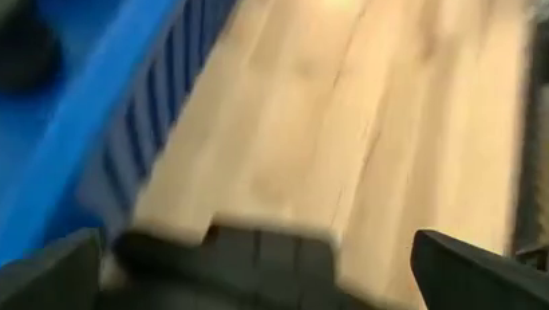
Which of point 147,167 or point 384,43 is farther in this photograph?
point 384,43

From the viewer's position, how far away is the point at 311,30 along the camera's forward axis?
0.493 m

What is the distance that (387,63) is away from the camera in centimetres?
49.3

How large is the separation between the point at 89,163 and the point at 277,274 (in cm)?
14.6

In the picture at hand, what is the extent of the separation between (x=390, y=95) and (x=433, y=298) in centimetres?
39.3

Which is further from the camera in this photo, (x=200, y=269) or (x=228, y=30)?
(x=228, y=30)

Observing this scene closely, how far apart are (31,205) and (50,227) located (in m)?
0.012

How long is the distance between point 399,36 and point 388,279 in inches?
10.97

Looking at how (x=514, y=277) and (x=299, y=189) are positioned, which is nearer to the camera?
(x=514, y=277)

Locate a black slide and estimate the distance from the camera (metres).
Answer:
(249, 295), 0.271 metres

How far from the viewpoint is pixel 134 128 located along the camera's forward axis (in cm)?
26.2

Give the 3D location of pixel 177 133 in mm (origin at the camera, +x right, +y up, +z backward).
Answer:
(-93, 20, -405)

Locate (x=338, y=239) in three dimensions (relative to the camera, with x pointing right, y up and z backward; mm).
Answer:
(55, -75, -390)

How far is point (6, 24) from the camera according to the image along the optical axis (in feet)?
1.029

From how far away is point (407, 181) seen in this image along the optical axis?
17.06 inches

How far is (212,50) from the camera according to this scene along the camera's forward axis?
1.484ft

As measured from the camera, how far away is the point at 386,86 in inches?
18.88

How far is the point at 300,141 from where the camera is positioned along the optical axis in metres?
0.430
